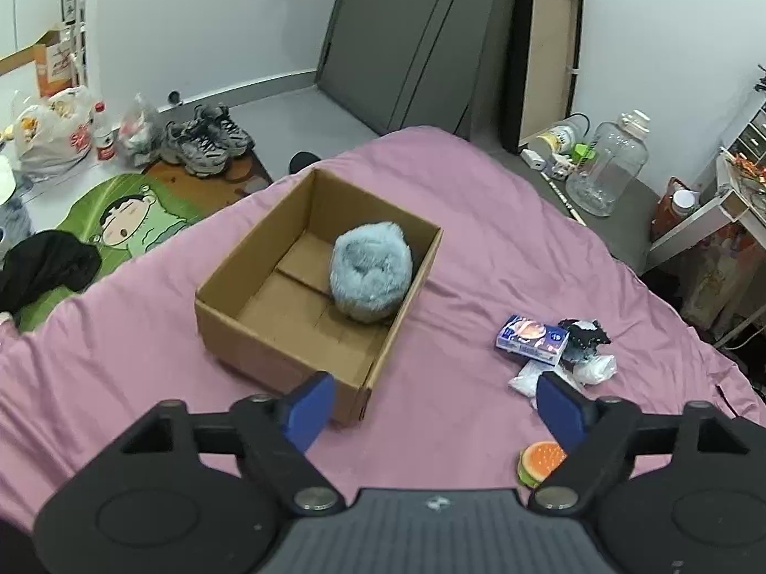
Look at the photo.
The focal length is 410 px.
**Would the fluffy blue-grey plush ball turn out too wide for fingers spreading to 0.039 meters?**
Yes.

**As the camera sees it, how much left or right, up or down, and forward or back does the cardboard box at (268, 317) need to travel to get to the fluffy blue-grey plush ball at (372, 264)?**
0.108 meters to the right, 0.051 meters up and 0.004 meters back.

